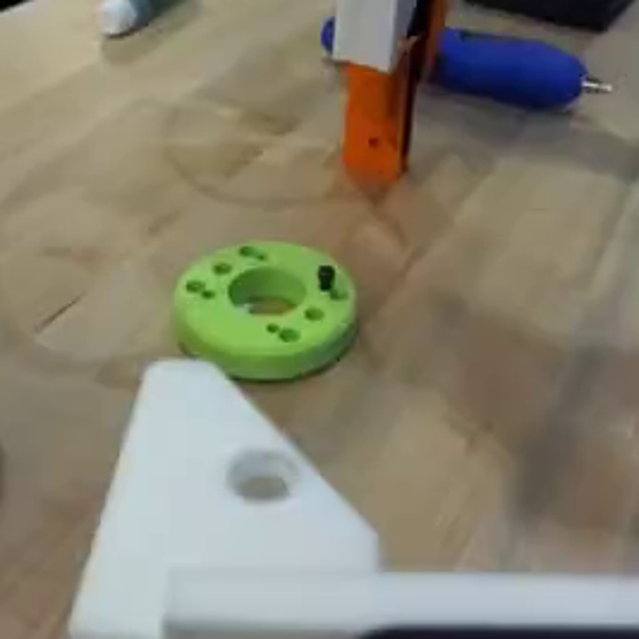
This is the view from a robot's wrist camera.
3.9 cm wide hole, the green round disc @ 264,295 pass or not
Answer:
no
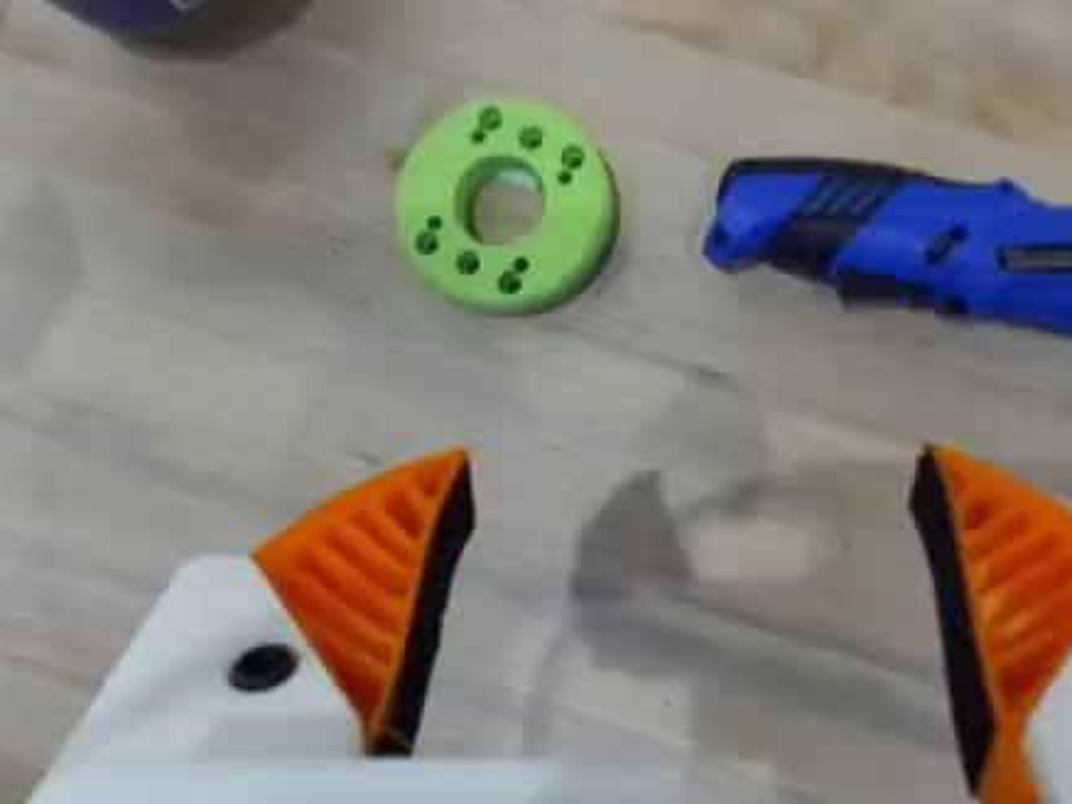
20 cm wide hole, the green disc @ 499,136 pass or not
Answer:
yes
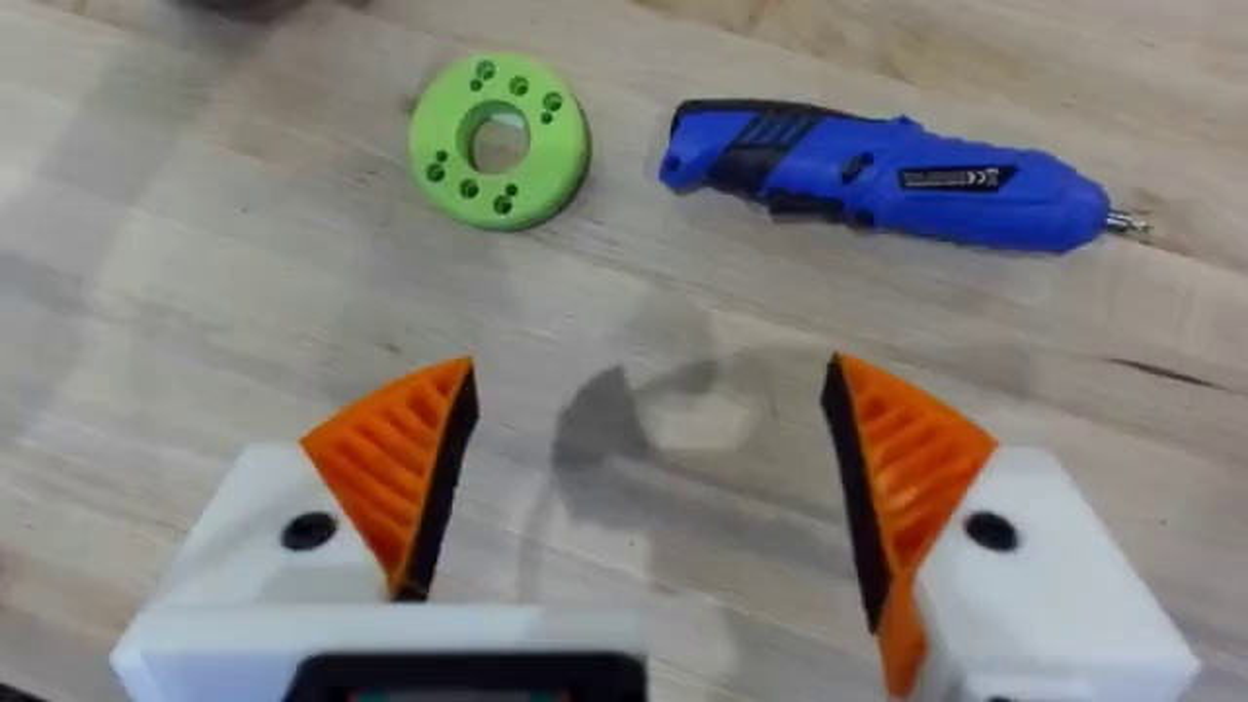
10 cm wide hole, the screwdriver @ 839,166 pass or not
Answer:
yes
